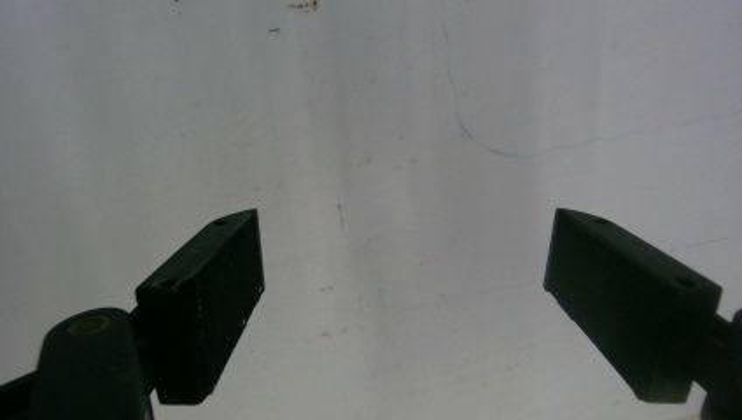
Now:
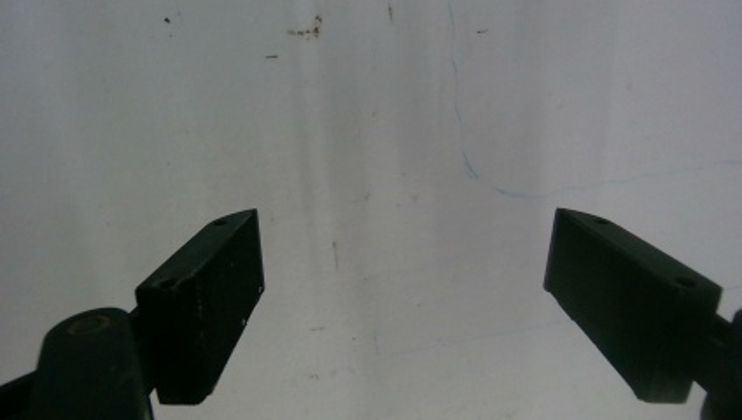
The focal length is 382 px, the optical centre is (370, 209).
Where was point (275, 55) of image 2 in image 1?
[278, 28]
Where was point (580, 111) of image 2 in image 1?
[567, 71]
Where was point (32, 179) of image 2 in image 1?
[58, 153]
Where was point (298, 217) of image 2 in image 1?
[304, 182]
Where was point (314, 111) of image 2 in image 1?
[315, 80]
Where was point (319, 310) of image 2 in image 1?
[327, 271]
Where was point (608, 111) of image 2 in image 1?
[594, 70]
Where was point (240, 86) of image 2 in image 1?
[246, 59]
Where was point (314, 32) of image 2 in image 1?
[312, 5]
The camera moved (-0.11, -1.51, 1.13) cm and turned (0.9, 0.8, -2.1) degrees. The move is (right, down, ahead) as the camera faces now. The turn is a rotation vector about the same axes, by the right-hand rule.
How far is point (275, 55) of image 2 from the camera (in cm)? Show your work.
Match in image 1: (278, 28)
Lens distortion: small
Corrected for the turn = (278, 28) rotated by (-0.9, -0.8, 2.1) degrees = (280, 31)
Parallax in y = 31 - 55 = -24 px
Pixels from centre = 31 - 209 = -178 px
Depth = (focal length * move down - pixels from centre * move ahead) / parallax = (382 * (-1.51) - (-178) * 1.13) / (-24) = (-576.82 - (-201.14)) / (-24) = -375.68 / (-24) = 15.7 cm
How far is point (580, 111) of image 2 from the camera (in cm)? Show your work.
Match in image 1: (567, 71)
Lens distortion: small
Corrected for the turn = (567, 71) rotated by (-0.9, -0.8, 2.1) degrees = (564, 86)
Parallax in y = 86 - 111 = -25 px
Pixels from centre = 86 - 209 = -123 px
Depth = (focal length * move down - pixels from centre * move ahead) / parallax = (382 * (-1.51) - (-123) * 1.13) / (-25) = (-576.82 - (-138.99)) / (-25) = -437.83 / (-25) = 17.5 cm
